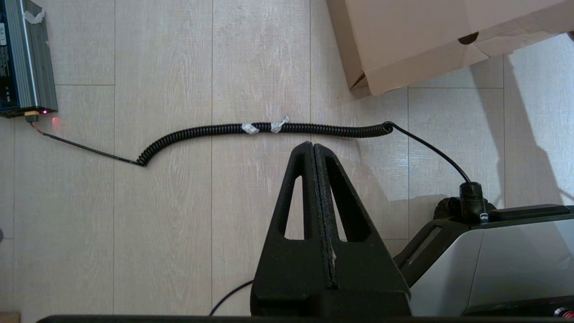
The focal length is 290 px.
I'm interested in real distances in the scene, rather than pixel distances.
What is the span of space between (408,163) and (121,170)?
592 millimetres

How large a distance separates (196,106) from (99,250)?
14.19 inches

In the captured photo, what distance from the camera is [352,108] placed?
0.594 meters

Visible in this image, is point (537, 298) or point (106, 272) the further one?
point (106, 272)

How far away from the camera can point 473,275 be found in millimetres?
356

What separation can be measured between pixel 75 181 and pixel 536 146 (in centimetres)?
96.4

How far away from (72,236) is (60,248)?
0.036 meters

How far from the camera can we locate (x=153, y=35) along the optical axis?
1.947 feet

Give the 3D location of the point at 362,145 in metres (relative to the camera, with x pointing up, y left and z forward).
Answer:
(0.041, -0.157, 0.593)

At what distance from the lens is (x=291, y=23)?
0.595m

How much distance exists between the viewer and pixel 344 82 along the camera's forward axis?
59.6 cm

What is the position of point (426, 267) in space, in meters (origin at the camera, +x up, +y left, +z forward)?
(-0.126, -0.174, 0.353)

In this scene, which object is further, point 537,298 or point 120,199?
point 120,199

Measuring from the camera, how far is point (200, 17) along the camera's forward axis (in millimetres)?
594

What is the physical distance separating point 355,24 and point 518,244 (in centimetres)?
41.4

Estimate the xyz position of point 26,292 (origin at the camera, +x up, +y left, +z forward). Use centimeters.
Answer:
(-26.6, 54.2, 59.7)

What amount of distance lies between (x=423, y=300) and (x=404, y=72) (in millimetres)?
348

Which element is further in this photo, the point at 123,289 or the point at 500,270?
the point at 123,289

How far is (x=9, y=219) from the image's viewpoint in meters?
0.596

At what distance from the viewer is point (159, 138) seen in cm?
58.2

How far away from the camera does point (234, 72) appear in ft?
1.950
